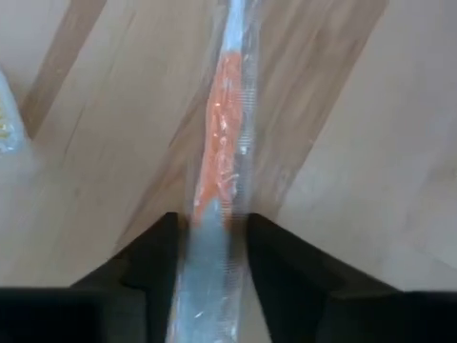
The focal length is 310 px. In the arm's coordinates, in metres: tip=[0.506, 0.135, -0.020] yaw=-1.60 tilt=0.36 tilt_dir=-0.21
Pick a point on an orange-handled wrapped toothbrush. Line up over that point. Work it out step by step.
Orange-handled wrapped toothbrush: at (221, 171)
Spot straight below the gripper: (213, 225)
Offset right in the picture: about -0.002 m
Offset up in the picture: about 0.019 m
Picture right, in the arm's axes = (cos(yaw), sin(yaw)) = (cos(-1.60), sin(-1.60)) = (-0.029, -1.000)
Picture up, in the arm's axes = (-sin(yaw), cos(yaw)) = (1.000, -0.029)
Move = offset right * picture right + offset up * picture up = -0.002 * (-0.029, -1.000) + 0.019 * (1.000, -0.029) = (0.019, 0.001) m
Target = tip + move = (0.506, 0.135) + (0.019, 0.001) = (0.525, 0.136) m
Length of the move = sqrt(0.019^2 + 0.001^2) = 0.019 m
Lined up to begin with (within 0.02 m)? 0.019 < 0.02, so yes
